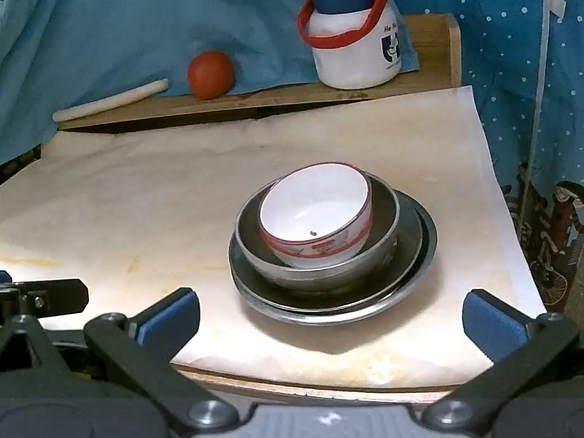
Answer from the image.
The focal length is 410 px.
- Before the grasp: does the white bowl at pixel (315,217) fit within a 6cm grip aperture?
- nope
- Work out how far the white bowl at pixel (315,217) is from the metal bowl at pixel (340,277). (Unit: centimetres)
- 4.7cm
